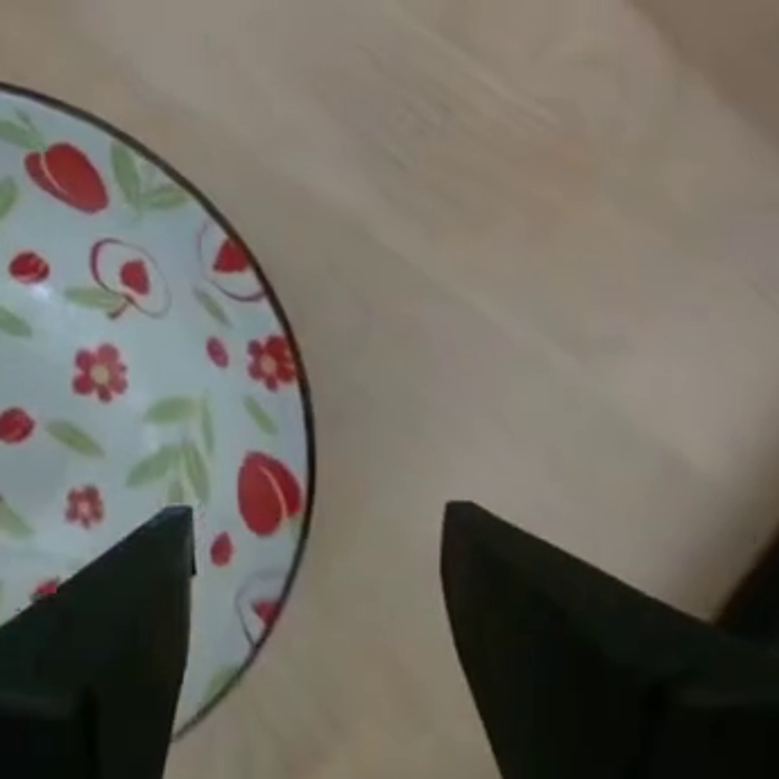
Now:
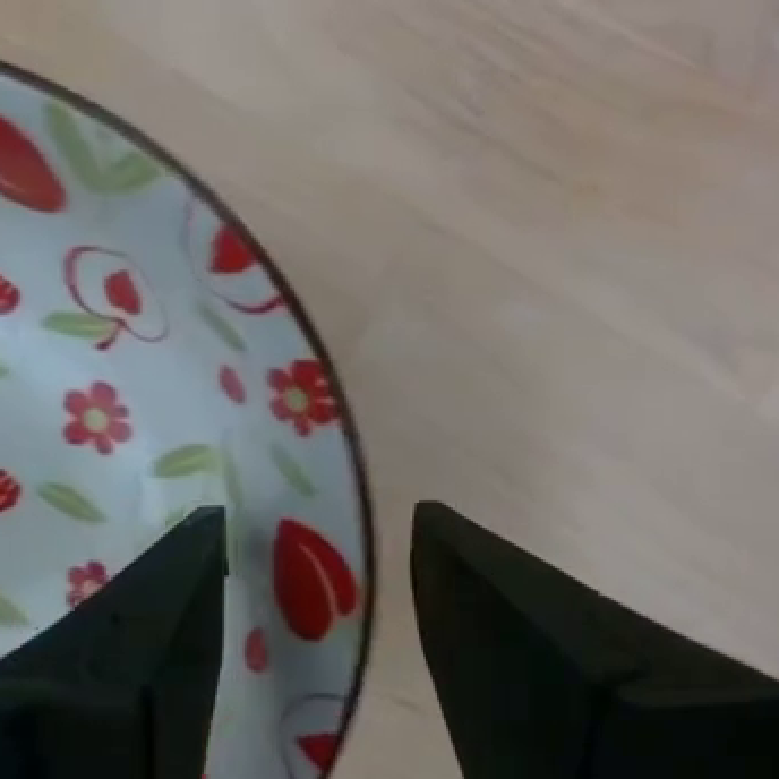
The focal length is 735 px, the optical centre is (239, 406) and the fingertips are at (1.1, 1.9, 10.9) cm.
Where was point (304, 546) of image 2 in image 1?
[264, 469]
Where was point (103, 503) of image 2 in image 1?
[100, 441]
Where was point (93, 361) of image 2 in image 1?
[103, 327]
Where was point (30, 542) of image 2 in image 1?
[37, 469]
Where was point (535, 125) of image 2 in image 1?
[451, 166]
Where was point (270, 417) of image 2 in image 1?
[246, 377]
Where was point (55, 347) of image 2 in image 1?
[72, 314]
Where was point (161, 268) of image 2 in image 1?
[174, 263]
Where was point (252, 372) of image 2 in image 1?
[235, 343]
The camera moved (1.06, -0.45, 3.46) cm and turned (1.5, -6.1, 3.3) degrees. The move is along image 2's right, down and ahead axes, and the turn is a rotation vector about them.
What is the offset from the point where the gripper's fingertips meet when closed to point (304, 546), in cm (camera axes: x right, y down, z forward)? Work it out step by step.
Match in image 1: (264, 469)
Lens distortion: small
With the camera's turn undone = (264, 469) rotated by (-1.5, 6.1, -3.3) degrees = (347, 485)
Shift in y = 485 - 546 = -61 px
Pixels from centre = 485 - 406 = 79 px
Depth = (focal length * move down - pixels from centre * move ahead) / shift = (735 * (-0.45) - 79 * 3.46) / (-61) = (-330.75 - 273.34) / (-61) = -604.09 / (-61) = 9.9 cm
Right of the camera = (x - centre x) * depth / focal length = (304 - 239) * 9.9 / 735 = 0.9 cm
Down from the camera = (y - centre y) * depth / focal length = (546 - 406) * 9.9 / 735 = 1.9 cm
Offset = (right, down, depth) - fingertips = (0.9, 1.9, 9.9) - (1.1, 1.9, 10.9) = (-0.2, 0.0, -1.0) cm
Would closing now pinch that exact spot? yes
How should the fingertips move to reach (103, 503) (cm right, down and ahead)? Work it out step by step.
Match in image 1: (100, 441)
Lens distortion: small
With the camera's turn undone = (100, 441) rotated by (-1.5, 6.1, -3.3) degrees = (182, 465)
Shift in x = 182 - 103 = 79 px
Pixels from centre = 182 - 239 = -57 px
Depth = (focal length * move right - pixels from centre * move ahead) / shift = (735 * 1.06 - (-57) * 3.46) / 79 = (779.1 - (-197.22)) / 79 = 976.32 / 79 = 12.4 cm
Right of the camera = (x - centre x) * depth / focal length = (103 - 239) * 12.4 / 735 = -2.3 cm
Down from the camera = (y - centre y) * depth / focal length = (503 - 406) * 12.4 / 735 = 1.6 cm
Offset = (right, down, depth) - fingertips = (-2.3, 1.6, 12.4) - (1.1, 1.9, 10.9) = (-3.4, -0.3, 1.5) cm
Would closing now pinch that exact spot? maybe
